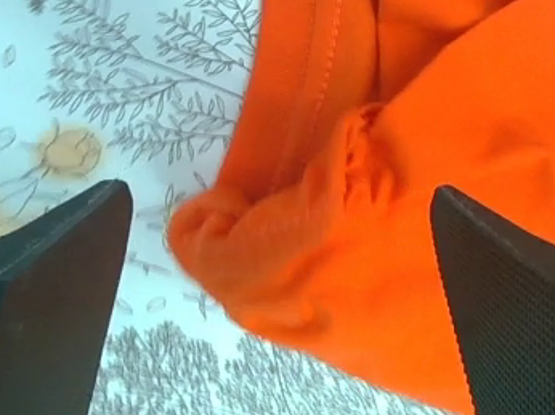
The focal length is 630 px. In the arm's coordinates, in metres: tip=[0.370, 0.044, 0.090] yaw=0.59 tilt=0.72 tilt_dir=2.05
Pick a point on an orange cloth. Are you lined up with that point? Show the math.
Orange cloth: at (520, 16)
Going straight down, the gripper lands at: (258, 141)
Error right in the image ≈ 0.088 m
Error up in the image ≈ 0.043 m
Image right, in the arm's axes = (cos(yaw), sin(yaw)) = (cos(0.59), sin(0.59)) = (0.831, 0.556)
Image up, in the arm's axes = (-sin(yaw), cos(yaw)) = (-0.556, 0.831)
Move = error right × image right + error up × image up = 0.088 × (0.831, 0.556) + 0.043 × (-0.556, 0.831) = (0.049, 0.085) m
Goal = tip + move = (0.370, 0.044) + (0.049, 0.085) = (0.419, 0.129) m
Distance to move = √(0.049² + 0.085²) = 0.098 m
Lined up (within 0.02 m)? 0.098 ≥ 0.02, so no
